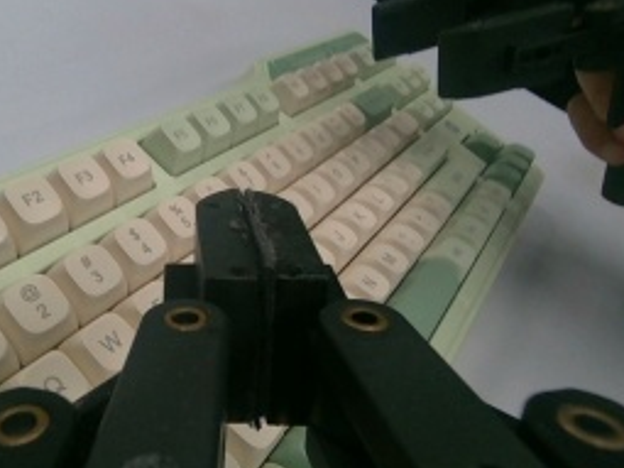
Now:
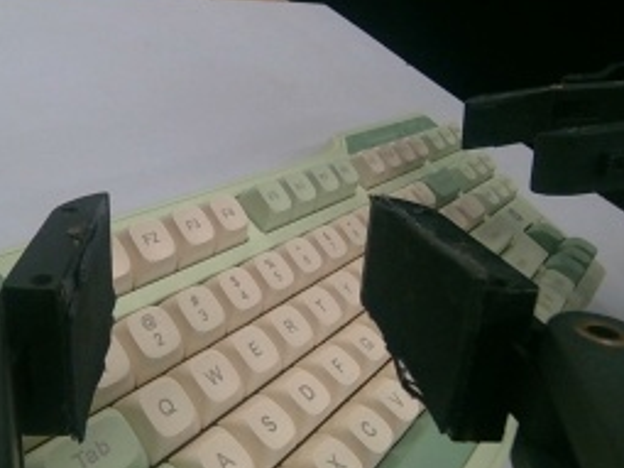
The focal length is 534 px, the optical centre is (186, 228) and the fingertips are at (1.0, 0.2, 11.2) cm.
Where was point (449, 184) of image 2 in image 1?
[379, 103]
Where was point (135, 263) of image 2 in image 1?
[15, 228]
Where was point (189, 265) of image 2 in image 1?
[85, 223]
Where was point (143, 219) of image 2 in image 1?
[23, 178]
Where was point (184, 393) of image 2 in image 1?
[74, 366]
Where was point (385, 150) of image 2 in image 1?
[309, 73]
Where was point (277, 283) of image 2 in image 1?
[185, 230]
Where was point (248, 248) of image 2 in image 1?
[154, 196]
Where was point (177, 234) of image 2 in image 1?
[64, 189]
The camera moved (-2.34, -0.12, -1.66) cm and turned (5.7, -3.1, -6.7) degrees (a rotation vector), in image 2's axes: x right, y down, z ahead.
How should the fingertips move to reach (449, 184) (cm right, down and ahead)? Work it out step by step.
Same point in image 1: (379, 103)
Lens distortion: small
Corrected for the turn = (379, 103) rotated by (-5.7, 3.1, 6.7) degrees = (419, 181)
Disparity in x = 419 - 449 = -30 px
Pixels from centre = 419 - 186 = 233 px
Depth = (focal length · move right - pixels from centre · move ahead) / disparity = (534 · (-2.34) - 233 · (-1.66)) / (-30) = (-1249.56 - (-386.78)) / (-30) = -862.78 / (-30) = 28.8 cm
Right of the camera = (x - centre x) · depth / focal length = (449 - 186) · 28.8 / 534 = 14.2 cm
Down from the camera = (y - centre y) · depth / focal length = (184 - 228) · 28.8 / 534 = -2.4 cm
From the fingertips = (right, down, depth) - fingertips = (14.2, -2.4, 28.8) - (1.0, 0.2, 11.2) = (13.2, -2.6, 17.6) cm
Would closing now pinch that exact spot? no
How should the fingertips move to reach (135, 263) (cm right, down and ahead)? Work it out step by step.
Same point in image 1: (15, 228)
Lens distortion: small
Corrected for the turn = (15, 228) rotated by (-5.7, 3.1, 6.7) degrees = (44, 263)
Disparity in x = 44 - 135 = -91 px
Pixels from centre = 44 - 186 = -142 px
Depth = (focal length · move right - pixels from centre · move ahead) / disparity = (534 · (-2.34) - (-142) · (-1.66)) / (-91) = (-1249.56 - 235.72) / (-91) = -1485.28 / (-91) = 16.3 cm
Right of the camera = (x - centre x) · depth / focal length = (135 - 186) · 16.3 / 534 = -1.6 cm
Down from the camera = (y - centre y) · depth / focal length = (263 - 228) · 16.3 / 534 = 1.1 cm
From the fingertips = (right, down, depth) - fingertips = (-1.6, 1.1, 16.3) - (1.0, 0.2, 11.2) = (-2.6, 0.9, 5.1) cm
Would closing now pinch that exact spot? no
